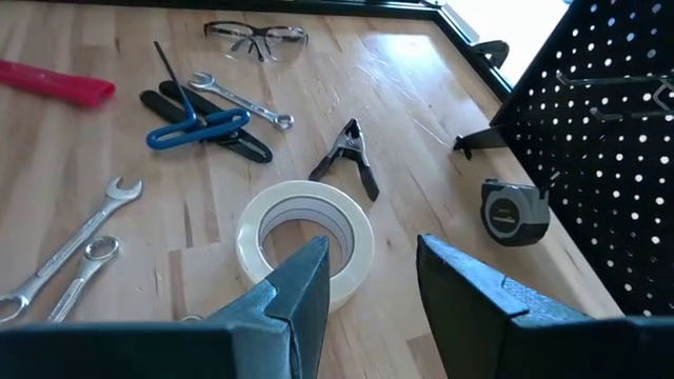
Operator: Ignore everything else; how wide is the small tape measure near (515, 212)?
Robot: The small tape measure near (515, 212): about 0.063 meters.
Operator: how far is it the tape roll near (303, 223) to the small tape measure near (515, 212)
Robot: My estimate is 0.197 meters.
